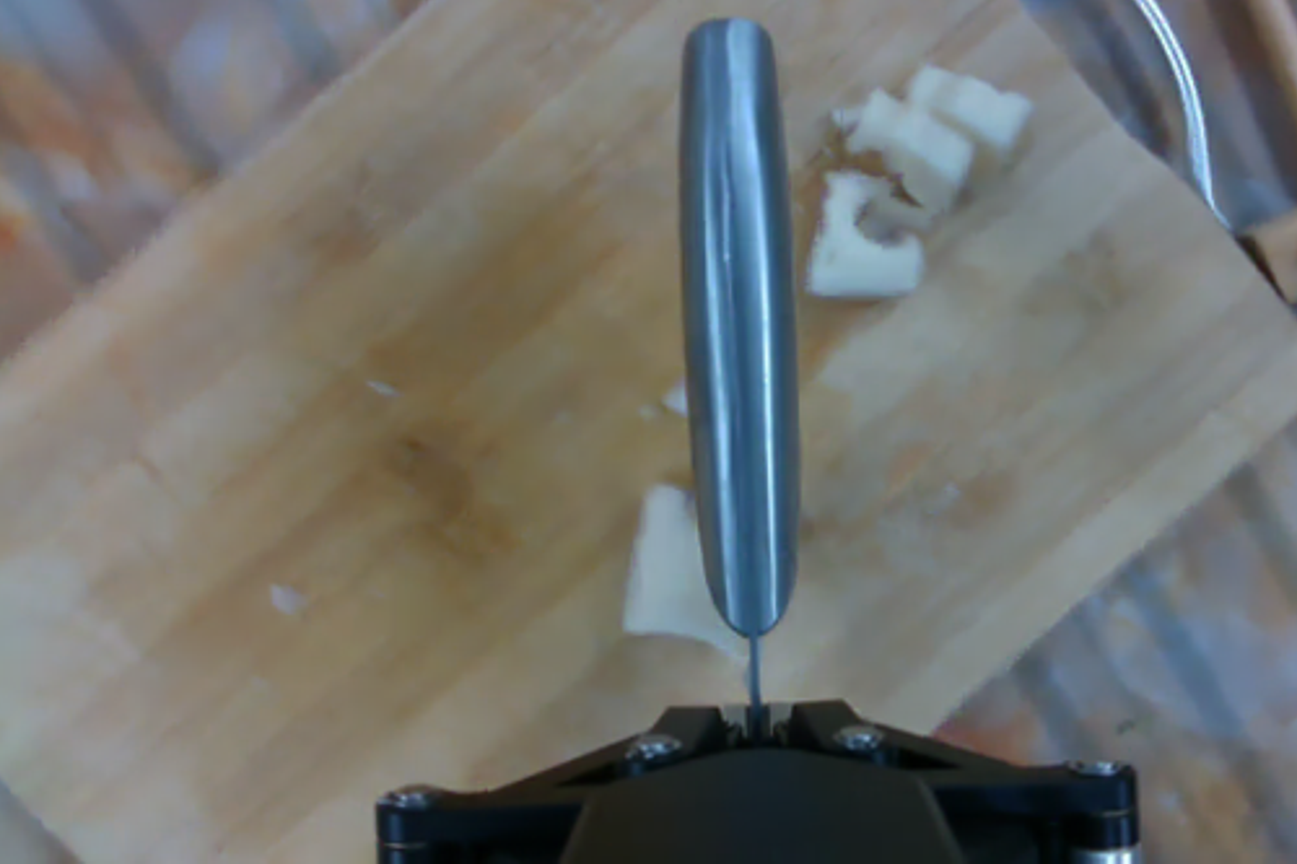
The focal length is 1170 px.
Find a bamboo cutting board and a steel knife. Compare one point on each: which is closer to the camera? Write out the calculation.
Bamboo cutting board: pixel (320, 452), depth ≈ 30.8 cm
Steel knife: pixel (740, 320), depth ≈ 16.1 cm
Comparison: 16.1 < 30.8
Closer: steel knife
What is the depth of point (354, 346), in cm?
30.6
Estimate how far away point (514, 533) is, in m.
0.313
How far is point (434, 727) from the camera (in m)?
0.317
